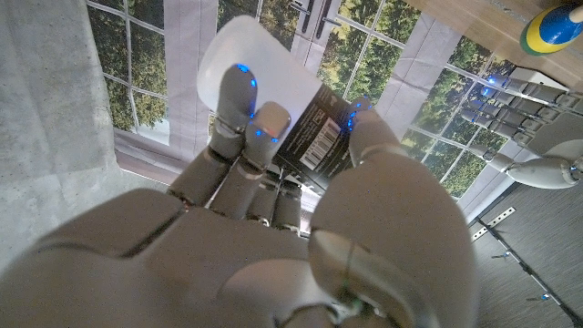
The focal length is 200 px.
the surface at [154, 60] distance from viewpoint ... 67.6 centimetres
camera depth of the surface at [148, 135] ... 82.8 centimetres
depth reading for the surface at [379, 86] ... 67.9 centimetres
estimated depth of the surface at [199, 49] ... 65.1 centimetres
